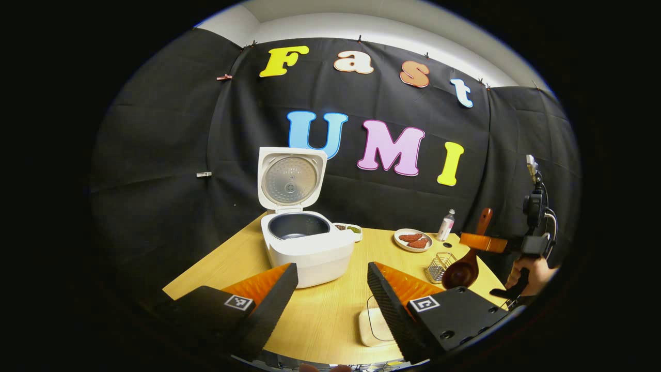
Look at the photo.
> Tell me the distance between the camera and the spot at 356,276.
It's 0.461 m away.
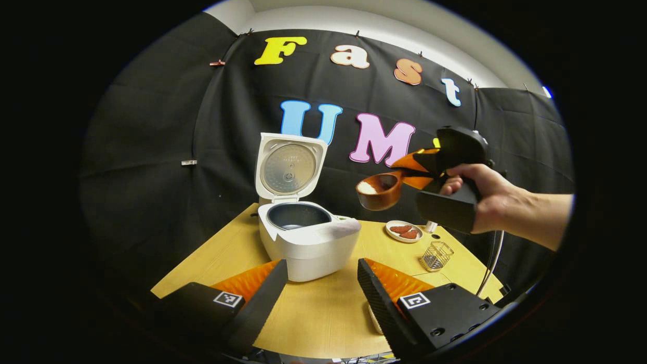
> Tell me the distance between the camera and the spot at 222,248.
It's 0.427 m away.
